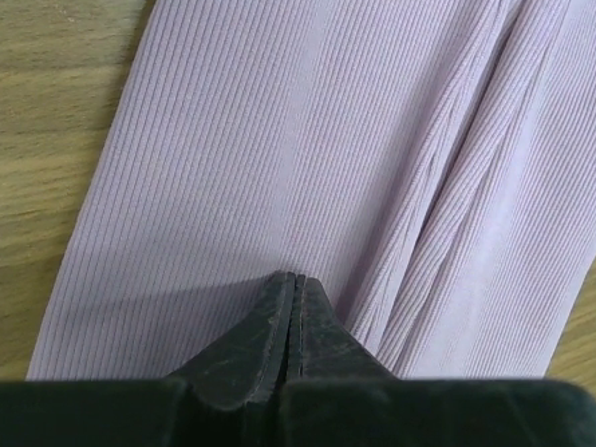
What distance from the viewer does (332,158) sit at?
0.147 m

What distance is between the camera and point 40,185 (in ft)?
0.383

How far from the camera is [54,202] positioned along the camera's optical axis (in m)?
0.119

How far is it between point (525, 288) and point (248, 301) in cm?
10.3

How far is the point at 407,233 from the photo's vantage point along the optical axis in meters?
0.157

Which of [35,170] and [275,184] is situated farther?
[275,184]

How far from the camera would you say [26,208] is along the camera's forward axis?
117 millimetres

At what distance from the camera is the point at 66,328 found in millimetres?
129

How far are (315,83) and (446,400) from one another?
0.117 m

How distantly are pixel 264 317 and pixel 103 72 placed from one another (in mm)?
64

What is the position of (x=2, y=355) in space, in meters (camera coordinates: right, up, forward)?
(-0.069, -0.031, 0.124)

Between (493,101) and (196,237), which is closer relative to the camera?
(196,237)

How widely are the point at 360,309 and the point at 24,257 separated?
0.092 metres

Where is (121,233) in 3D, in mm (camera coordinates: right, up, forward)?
(-43, -2, 128)

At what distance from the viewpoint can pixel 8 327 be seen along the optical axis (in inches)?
4.82

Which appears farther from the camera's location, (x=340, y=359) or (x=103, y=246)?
(x=103, y=246)

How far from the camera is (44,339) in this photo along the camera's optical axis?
0.418 ft

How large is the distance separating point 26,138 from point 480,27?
124mm

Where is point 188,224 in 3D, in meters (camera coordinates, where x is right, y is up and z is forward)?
(-0.028, 0.000, 0.134)

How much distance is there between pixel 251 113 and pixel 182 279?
0.047 m

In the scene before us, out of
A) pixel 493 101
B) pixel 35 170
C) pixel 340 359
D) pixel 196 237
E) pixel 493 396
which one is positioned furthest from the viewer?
pixel 493 101

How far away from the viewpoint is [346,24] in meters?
0.137

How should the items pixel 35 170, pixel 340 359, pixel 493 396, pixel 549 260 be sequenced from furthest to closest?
pixel 549 260, pixel 35 170, pixel 340 359, pixel 493 396
